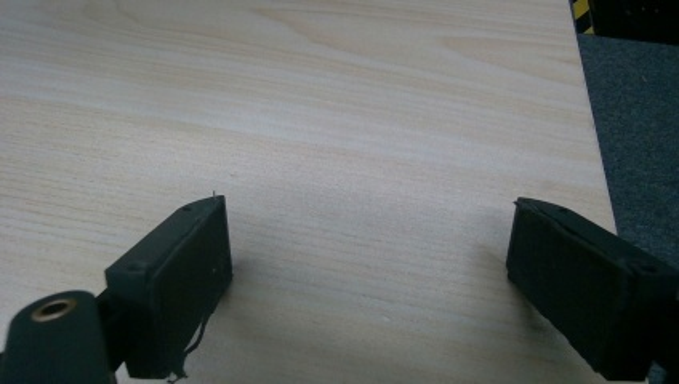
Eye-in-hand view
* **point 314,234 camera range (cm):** 10.8
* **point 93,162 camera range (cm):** 12.1
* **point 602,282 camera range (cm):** 6.2
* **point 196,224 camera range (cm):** 7.2
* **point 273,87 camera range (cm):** 13.8
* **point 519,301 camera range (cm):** 9.9
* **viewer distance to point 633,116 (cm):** 97.1
